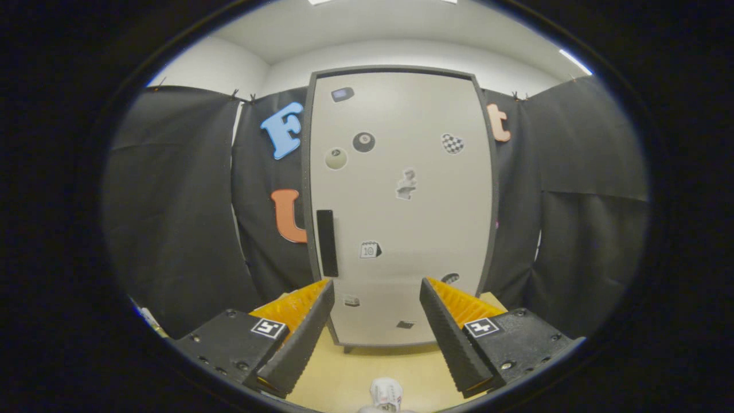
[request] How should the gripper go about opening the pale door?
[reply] Grip the dark handle and pull gently
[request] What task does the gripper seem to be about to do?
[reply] It seems to be approaching a cabinet to open its door.
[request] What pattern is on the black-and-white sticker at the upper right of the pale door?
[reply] Checkered
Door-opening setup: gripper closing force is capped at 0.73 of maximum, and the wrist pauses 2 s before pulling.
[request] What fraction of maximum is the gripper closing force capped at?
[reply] 0.73 of maximum
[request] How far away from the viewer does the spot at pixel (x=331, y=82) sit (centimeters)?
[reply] Roughly 29.9 cm.
